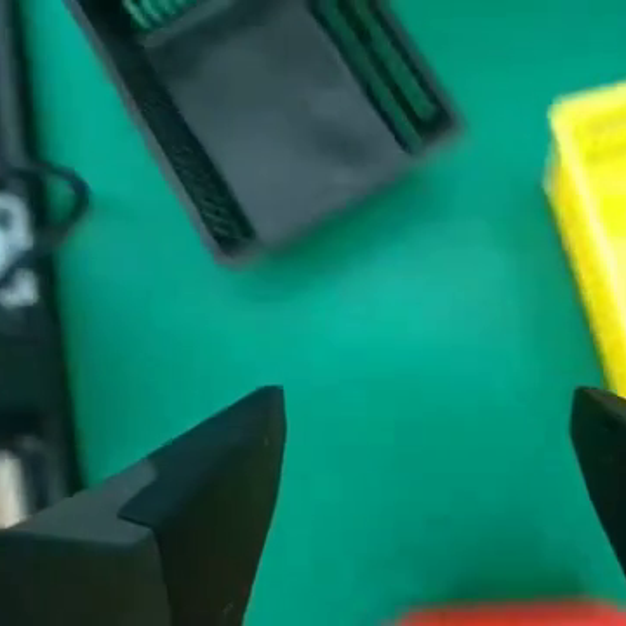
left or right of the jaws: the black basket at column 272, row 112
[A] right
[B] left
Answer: [B] left
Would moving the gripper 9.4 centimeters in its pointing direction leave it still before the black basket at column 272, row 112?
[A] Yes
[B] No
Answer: [A] Yes
